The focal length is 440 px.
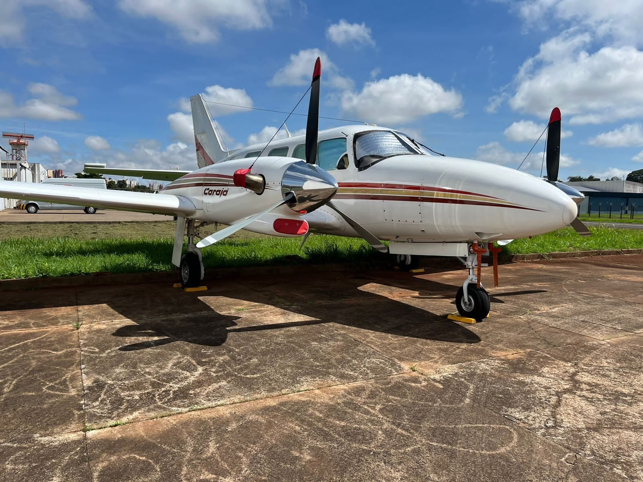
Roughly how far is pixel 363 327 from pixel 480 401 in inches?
88.7

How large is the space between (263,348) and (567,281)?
7433 millimetres

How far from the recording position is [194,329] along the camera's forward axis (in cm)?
543

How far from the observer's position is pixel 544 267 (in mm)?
11547

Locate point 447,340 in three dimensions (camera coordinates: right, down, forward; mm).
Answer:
(1490, 1177, 5172)

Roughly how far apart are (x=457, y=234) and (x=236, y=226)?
2.91 metres

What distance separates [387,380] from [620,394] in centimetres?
195

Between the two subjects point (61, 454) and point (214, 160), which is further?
point (214, 160)

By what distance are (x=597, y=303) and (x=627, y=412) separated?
176 inches

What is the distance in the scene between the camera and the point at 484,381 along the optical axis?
394 centimetres

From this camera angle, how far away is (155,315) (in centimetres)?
609

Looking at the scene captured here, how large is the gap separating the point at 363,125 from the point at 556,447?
18.9ft

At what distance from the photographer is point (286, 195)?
5.64 meters

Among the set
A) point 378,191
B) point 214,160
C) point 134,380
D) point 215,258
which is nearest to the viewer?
point 134,380

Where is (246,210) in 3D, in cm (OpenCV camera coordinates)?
(-112, -46, 654)

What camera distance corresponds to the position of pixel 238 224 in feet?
19.3

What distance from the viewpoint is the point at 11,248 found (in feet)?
34.7

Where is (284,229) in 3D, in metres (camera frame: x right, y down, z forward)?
(-0.49, -0.14, 5.73)

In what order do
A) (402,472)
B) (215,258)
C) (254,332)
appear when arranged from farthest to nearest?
(215,258), (254,332), (402,472)

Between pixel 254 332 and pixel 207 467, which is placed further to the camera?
pixel 254 332

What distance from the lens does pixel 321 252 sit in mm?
11453

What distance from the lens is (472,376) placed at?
407 cm

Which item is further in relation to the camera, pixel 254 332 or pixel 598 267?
pixel 598 267
